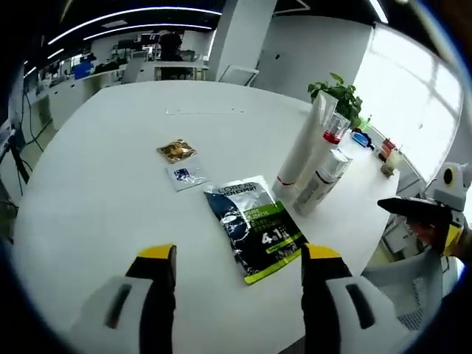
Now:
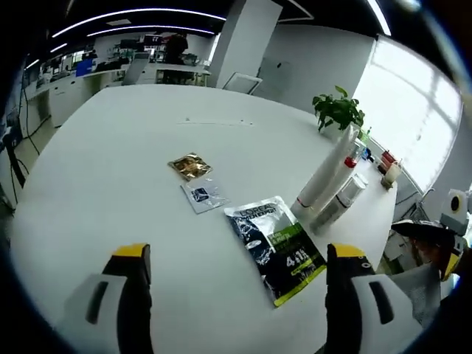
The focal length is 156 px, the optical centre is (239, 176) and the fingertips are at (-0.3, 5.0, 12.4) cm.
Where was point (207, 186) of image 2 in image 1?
[189, 167]
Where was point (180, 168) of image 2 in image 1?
[166, 152]
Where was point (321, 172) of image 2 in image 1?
[297, 145]
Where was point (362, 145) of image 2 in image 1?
[344, 120]
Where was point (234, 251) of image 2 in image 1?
[209, 226]
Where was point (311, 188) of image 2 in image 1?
[289, 163]
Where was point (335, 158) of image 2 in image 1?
[310, 129]
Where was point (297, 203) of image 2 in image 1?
[278, 182]
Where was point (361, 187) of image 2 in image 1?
[342, 161]
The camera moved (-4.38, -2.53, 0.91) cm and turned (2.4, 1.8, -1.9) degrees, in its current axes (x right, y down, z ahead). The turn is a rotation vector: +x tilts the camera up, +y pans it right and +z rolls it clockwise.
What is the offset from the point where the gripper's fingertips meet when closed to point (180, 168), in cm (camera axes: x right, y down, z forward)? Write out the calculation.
Same point in image 1: (166, 152)
Lens distortion: too large to triangulate
Estimated depth ~ 27.4 cm
Right of the camera ~ -10.9 cm
Down from the camera ~ -1.5 cm
From the fingertips = (right, down, depth) - fingertips = (-10.9, -1.5, 27.4) - (-0.3, 5.0, 12.4) = (-10.6, -6.5, 15.0) cm
Between the fingers? no
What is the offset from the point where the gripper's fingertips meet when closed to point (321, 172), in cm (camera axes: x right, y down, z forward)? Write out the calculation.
Same point in image 1: (297, 145)
Lens distortion: too large to triangulate
Estimated depth ~ 20.6 cm
Right of the camera ~ 12.1 cm
Down from the camera ~ -0.6 cm
From the fingertips = (right, down, depth) - fingertips = (12.1, -0.6, 20.6) - (-0.3, 5.0, 12.4) = (12.4, -5.6, 8.2) cm
Between the fingers? no
